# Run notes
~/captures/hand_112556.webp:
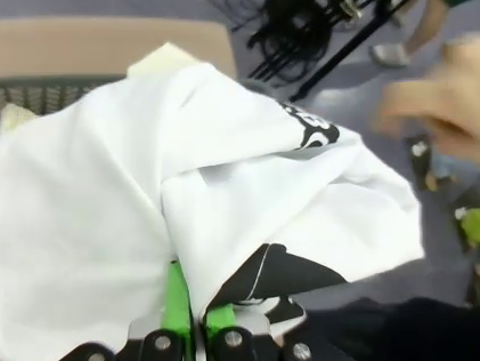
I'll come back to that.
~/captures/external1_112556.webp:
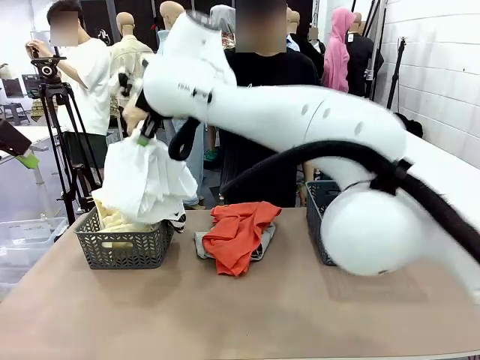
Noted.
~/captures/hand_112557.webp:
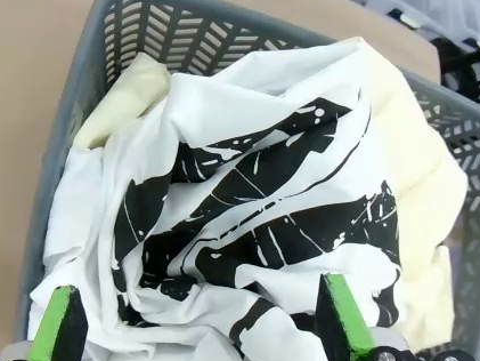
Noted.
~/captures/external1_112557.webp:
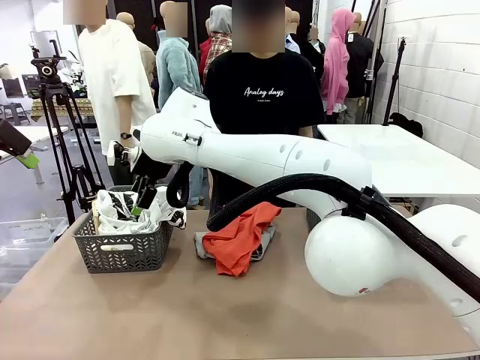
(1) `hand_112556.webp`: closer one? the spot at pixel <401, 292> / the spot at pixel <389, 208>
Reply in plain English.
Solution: The spot at pixel <389, 208> is nearer the lens.
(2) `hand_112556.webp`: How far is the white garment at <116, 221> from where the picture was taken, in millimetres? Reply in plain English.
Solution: About 147 mm from the camera.
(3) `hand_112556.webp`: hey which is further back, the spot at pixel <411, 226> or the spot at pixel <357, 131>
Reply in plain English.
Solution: Looks like the spot at pixel <357, 131>.
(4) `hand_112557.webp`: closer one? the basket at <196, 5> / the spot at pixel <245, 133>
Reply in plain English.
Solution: Pretty sure it's the spot at pixel <245, 133>.
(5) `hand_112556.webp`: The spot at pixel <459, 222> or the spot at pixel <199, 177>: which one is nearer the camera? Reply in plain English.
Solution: The spot at pixel <199, 177> is in front.
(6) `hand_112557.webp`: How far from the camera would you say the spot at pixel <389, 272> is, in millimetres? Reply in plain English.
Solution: The camera is 194 mm from the spot at pixel <389, 272>.
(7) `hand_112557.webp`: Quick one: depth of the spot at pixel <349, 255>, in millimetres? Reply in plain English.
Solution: About 185 mm from the camera.
